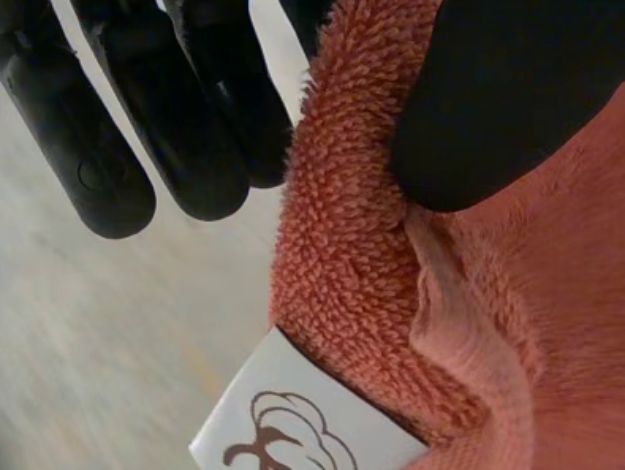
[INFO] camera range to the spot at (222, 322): 61 cm
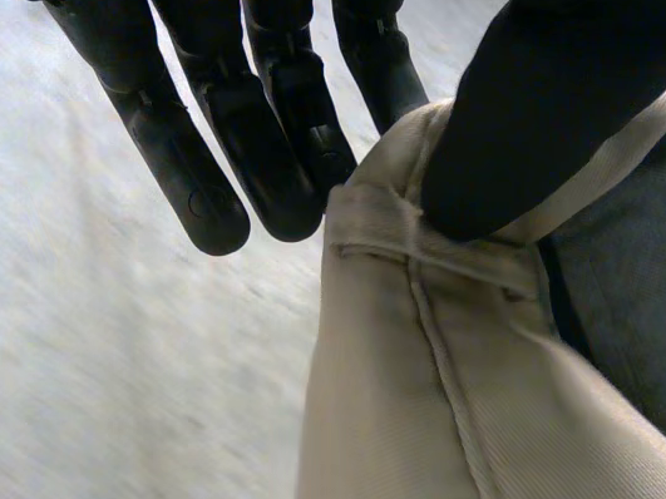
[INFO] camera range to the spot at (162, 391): 58 cm
